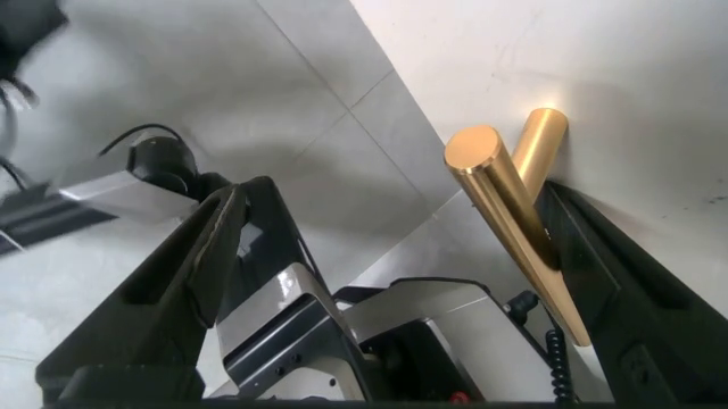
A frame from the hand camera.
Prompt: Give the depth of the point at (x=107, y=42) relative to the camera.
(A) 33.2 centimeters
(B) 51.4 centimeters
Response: B

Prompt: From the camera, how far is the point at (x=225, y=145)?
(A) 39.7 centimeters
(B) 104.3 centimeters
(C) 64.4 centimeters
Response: C

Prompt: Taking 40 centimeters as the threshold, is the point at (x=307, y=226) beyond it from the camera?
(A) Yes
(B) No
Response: A

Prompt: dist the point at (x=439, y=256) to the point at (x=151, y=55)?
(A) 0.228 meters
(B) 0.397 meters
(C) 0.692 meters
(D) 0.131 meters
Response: C

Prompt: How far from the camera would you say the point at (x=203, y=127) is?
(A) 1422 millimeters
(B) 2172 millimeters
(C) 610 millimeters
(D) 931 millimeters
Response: C

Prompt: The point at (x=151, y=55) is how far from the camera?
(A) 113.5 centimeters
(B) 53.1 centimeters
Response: B

